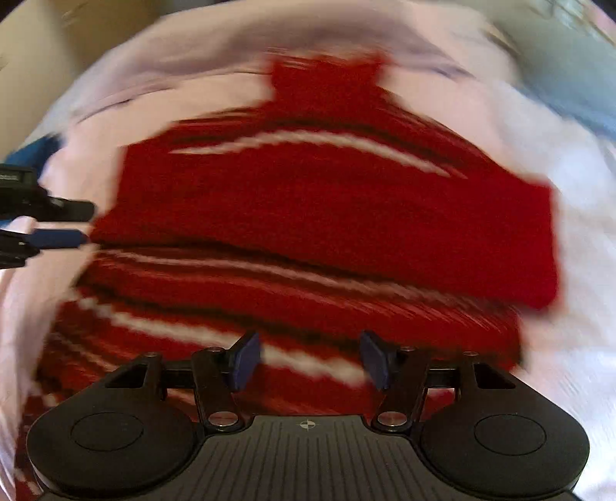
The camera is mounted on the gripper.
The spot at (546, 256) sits 162 millimeters from the camera.
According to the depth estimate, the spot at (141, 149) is 266 millimeters from the camera.
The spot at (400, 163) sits 217 millimeters from the camera.
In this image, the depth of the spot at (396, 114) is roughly 245 millimeters.
